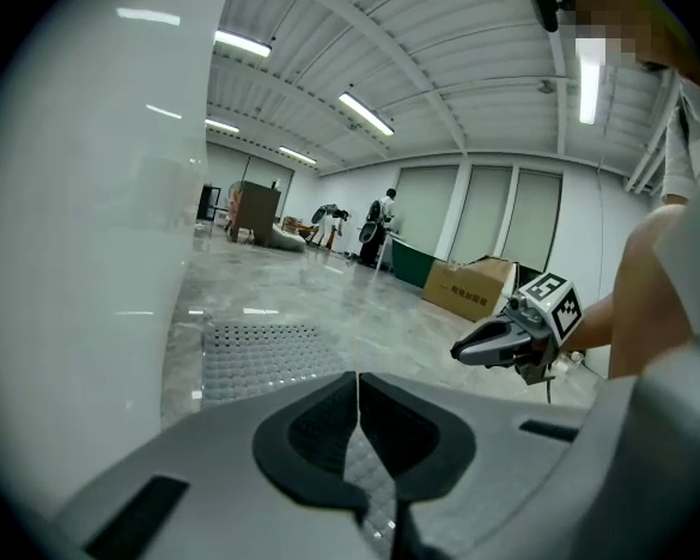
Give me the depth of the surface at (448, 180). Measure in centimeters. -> 329.9cm
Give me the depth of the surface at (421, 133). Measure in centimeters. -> 295.3cm
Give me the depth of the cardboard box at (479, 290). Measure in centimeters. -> 145.0cm
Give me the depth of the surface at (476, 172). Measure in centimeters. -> 283.6cm
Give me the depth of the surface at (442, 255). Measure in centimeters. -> 324.8cm
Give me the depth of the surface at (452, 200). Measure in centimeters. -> 311.5cm
